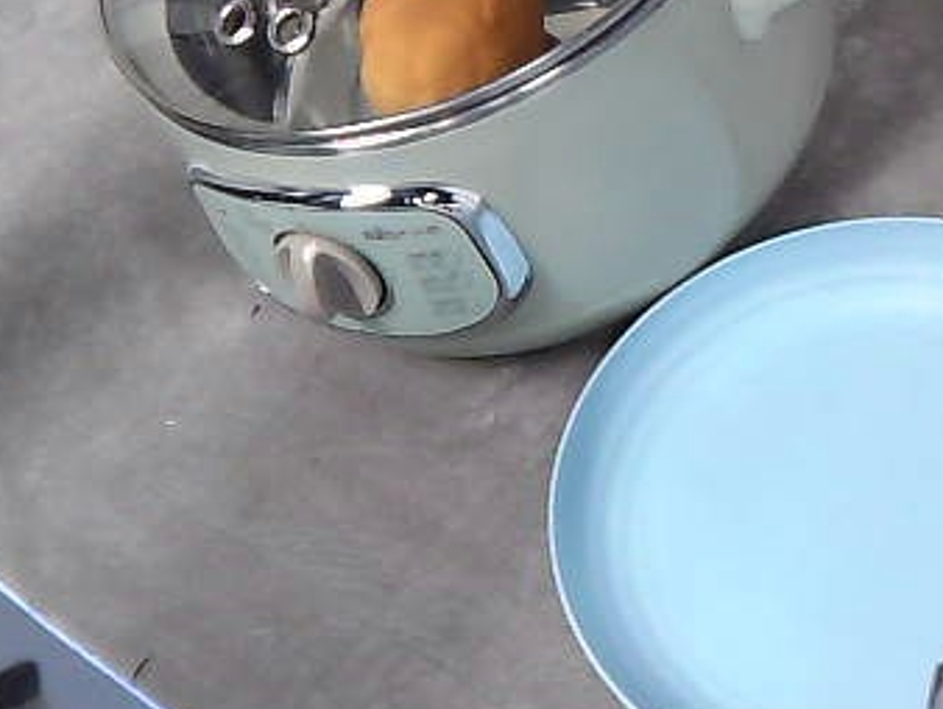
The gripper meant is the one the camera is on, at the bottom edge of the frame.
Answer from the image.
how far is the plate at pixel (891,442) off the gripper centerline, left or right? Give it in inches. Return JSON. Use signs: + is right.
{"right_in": 5.1}
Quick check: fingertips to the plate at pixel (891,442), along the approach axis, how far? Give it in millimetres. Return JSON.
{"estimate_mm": 268}
